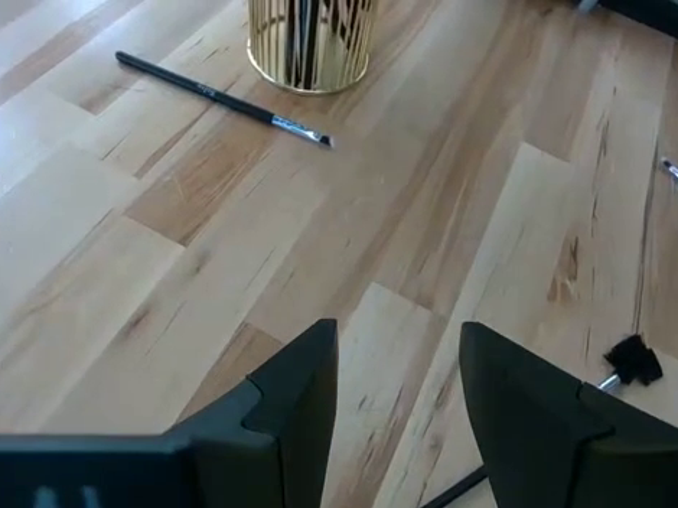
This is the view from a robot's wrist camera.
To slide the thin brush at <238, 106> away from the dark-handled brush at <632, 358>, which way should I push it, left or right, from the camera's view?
left

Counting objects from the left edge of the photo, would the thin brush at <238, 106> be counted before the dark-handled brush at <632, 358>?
yes

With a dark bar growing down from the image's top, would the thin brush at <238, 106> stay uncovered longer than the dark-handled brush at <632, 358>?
no

